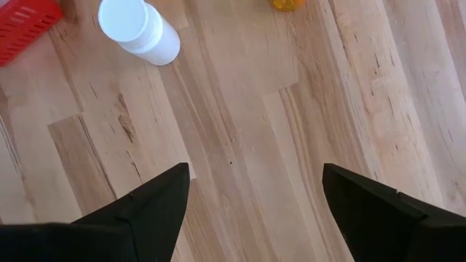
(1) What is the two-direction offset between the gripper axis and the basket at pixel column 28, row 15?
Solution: left 19.3 centimeters / up 7.9 centimeters
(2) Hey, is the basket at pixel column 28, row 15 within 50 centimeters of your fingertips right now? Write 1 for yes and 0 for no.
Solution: 1
